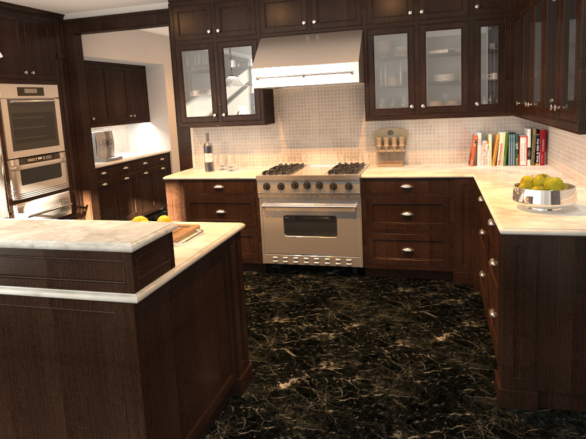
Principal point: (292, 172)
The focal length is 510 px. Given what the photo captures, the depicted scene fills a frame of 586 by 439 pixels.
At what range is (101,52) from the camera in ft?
19.7

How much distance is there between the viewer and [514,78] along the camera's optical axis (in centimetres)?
403

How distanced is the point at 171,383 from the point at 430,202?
2.69 m

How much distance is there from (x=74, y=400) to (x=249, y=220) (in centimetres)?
272

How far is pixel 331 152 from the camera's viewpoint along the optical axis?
489cm

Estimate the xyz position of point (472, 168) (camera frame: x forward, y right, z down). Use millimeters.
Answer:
(4266, 1515, -29)

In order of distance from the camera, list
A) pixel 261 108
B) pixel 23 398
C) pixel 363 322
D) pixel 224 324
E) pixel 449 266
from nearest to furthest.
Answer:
1. pixel 23 398
2. pixel 224 324
3. pixel 363 322
4. pixel 449 266
5. pixel 261 108

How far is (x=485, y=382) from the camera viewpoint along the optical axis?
8.90 feet

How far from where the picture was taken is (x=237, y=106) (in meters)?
4.76

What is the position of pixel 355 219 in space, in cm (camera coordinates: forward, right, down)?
(429, 53, 41)

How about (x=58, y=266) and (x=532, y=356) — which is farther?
(x=532, y=356)

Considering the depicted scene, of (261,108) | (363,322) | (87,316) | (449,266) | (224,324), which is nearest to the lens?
(87,316)

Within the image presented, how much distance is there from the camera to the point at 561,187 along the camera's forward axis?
2579 mm

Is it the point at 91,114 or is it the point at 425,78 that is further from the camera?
the point at 91,114

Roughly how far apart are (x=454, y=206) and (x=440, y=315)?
933 mm

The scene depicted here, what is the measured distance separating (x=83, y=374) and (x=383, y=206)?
2840 mm

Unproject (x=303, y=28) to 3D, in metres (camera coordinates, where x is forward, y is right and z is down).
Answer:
(4.49, 0.09, -1.28)

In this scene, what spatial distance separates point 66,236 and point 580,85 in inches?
87.3

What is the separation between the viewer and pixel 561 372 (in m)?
2.41

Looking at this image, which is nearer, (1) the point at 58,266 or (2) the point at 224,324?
(1) the point at 58,266

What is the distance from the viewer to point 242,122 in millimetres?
4766

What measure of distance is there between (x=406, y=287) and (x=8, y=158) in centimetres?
378

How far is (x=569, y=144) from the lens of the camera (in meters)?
3.57
